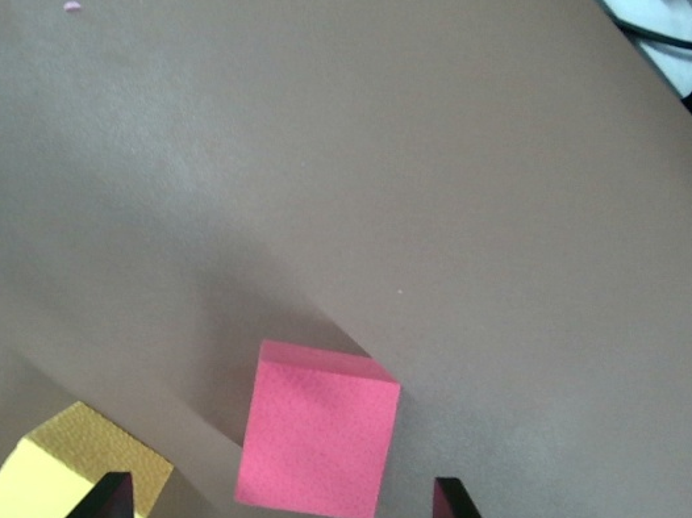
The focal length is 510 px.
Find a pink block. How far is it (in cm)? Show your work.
Location: (319, 433)
Edges: (249, 420), (389, 445)
Size in pixels = sqrt((389 - 249)^2 + (445 - 420)^2) = 142 px
Real size ≈ 5.9 cm
Distance = focal length * real size / size in pixels = 510 * 5.9 / 142 = 21.2 cm
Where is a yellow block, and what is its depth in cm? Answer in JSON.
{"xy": [62, 456], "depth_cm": 21.0}
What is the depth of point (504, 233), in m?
0.270
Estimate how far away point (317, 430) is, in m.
0.210
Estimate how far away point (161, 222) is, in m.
0.258
